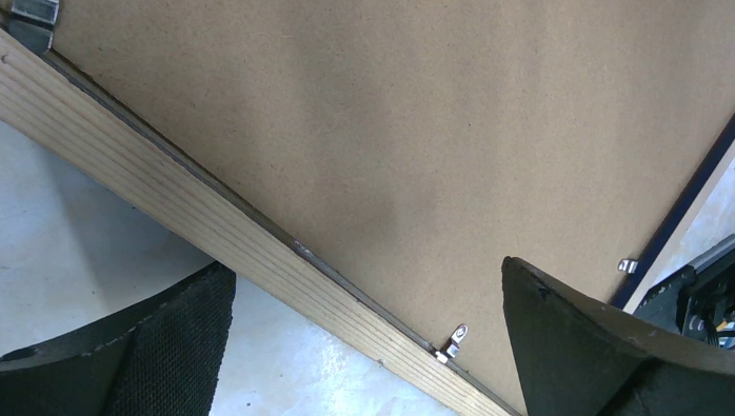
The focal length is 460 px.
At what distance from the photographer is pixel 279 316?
0.169 m

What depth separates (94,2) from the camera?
10.9 centimetres

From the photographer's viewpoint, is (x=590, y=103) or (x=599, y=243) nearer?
(x=590, y=103)

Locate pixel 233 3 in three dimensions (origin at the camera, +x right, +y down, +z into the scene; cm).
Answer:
(-3.7, -5.6, 12.5)

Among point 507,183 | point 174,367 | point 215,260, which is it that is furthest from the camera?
point 507,183

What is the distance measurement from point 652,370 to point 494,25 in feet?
0.465

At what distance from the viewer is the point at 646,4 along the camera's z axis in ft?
0.722

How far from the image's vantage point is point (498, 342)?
0.797 ft

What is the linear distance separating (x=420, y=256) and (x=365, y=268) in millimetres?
27

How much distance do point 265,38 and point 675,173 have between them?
0.282 meters

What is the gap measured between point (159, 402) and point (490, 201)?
6.09 inches

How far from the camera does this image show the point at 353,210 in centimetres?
16.7

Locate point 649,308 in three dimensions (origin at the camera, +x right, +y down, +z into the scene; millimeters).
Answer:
(215, 76, 343)

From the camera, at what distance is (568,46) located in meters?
0.200

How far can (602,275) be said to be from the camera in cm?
28.2

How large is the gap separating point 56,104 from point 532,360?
0.438ft

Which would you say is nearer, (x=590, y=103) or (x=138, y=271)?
(x=138, y=271)

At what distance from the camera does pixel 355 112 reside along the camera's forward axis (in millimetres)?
155

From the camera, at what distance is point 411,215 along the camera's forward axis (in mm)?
182

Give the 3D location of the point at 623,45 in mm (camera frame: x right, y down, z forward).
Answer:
(126, -79, 221)

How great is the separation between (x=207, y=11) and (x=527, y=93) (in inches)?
5.25

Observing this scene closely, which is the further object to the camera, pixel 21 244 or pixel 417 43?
pixel 417 43

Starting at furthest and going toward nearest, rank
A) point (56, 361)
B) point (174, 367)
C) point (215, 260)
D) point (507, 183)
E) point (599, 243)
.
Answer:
1. point (599, 243)
2. point (507, 183)
3. point (215, 260)
4. point (174, 367)
5. point (56, 361)
